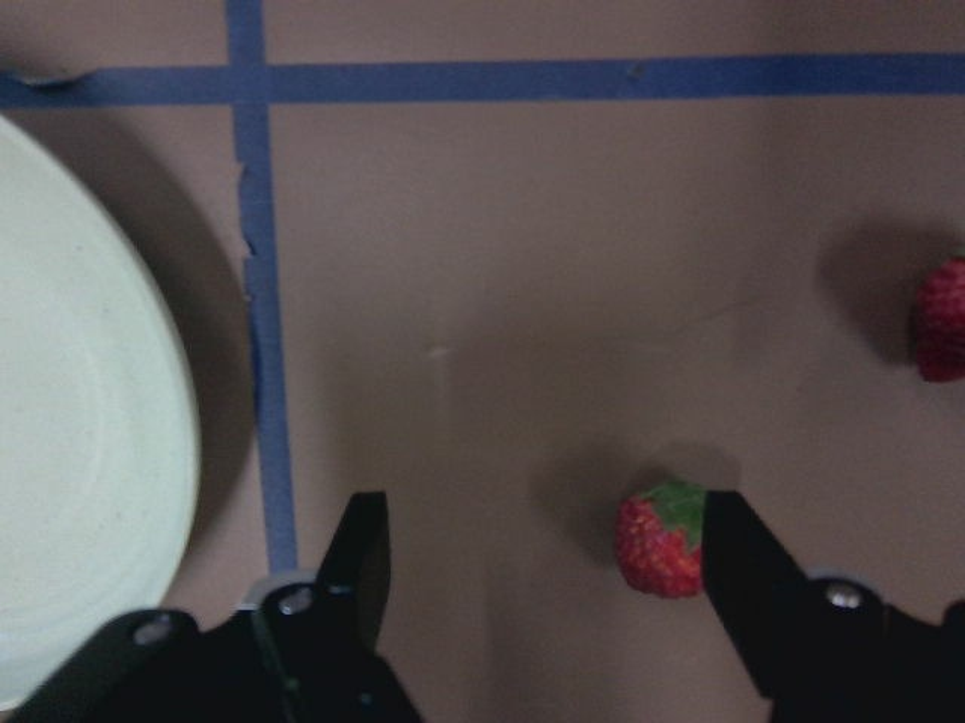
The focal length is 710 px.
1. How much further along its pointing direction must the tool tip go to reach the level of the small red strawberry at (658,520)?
approximately 0.029 metres
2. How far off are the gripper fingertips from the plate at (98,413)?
approximately 0.136 metres
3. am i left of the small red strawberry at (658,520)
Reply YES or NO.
YES
